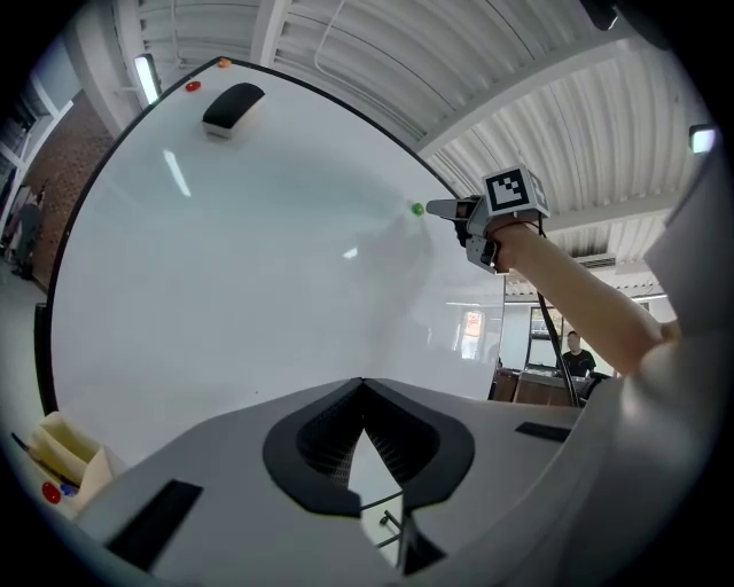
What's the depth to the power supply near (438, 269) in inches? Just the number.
not in view

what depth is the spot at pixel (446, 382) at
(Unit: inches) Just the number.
15

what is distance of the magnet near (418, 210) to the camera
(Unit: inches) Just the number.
14

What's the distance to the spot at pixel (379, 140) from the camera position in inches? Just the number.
12

